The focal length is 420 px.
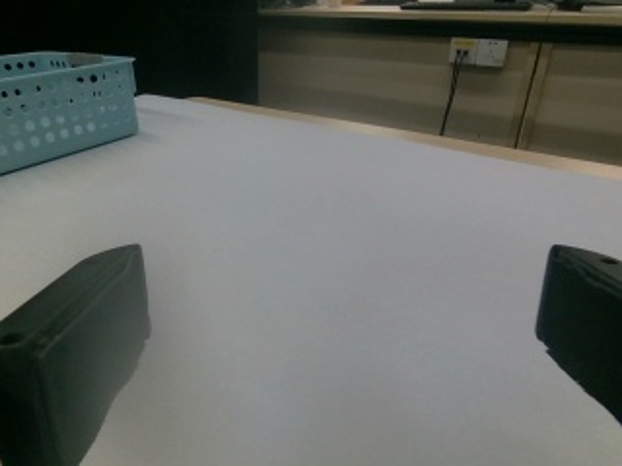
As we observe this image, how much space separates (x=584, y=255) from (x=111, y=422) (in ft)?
0.57

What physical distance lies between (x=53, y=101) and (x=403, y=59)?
4.214ft

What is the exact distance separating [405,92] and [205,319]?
144.4cm

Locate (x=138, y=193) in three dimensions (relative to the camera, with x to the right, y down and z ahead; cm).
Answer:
(-14.6, -3.4, 35.5)

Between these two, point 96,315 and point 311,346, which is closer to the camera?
point 96,315

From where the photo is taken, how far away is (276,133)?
0.49 metres

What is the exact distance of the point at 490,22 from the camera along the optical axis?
103.3 cm

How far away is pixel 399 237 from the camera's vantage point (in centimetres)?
28.9

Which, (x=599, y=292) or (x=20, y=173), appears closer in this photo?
(x=599, y=292)

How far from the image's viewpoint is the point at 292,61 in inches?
64.85

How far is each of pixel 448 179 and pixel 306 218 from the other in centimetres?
14.0

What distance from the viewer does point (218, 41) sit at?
1.22 meters

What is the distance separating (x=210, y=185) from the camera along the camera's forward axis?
1.201ft

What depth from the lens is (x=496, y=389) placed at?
18.2 cm

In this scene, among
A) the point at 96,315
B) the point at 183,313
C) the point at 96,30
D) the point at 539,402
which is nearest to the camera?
the point at 96,315

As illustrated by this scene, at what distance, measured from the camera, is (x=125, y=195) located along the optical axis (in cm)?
35.2

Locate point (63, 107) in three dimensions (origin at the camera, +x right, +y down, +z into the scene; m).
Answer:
(-0.246, -0.124, 0.412)
